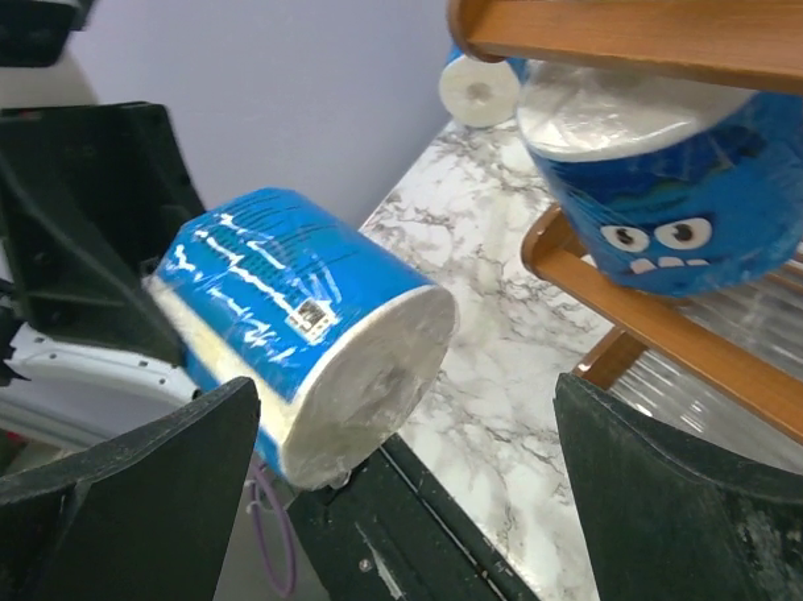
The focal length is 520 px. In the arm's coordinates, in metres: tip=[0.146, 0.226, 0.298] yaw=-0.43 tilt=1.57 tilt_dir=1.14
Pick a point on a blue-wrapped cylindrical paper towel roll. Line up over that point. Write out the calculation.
Blue-wrapped cylindrical paper towel roll: pixel (683, 181)
Spot straight below the gripper: (671, 583)
Gap right in the picture ≈ 0.093 m
Gap up in the picture ≈ 0.083 m
Picture right, in the arm's axes = (cos(yaw), sin(yaw)) = (cos(-0.43), sin(-0.43)) = (0.909, -0.417)
Picture up, in the arm's axes = (-sin(yaw), cos(yaw)) = (0.417, 0.909)
Move = gap right × picture right + gap up × picture up = 0.093 × (0.909, -0.417) + 0.083 × (0.417, 0.909) = (0.119, 0.037) m
Goal = tip + move = (0.146, 0.226) + (0.119, 0.037) = (0.265, 0.263) m
Length of the move = √(0.119² + 0.037²) = 0.125 m
Lined up before the move (within 0.02 m)? 0.125 ≥ 0.02, so no
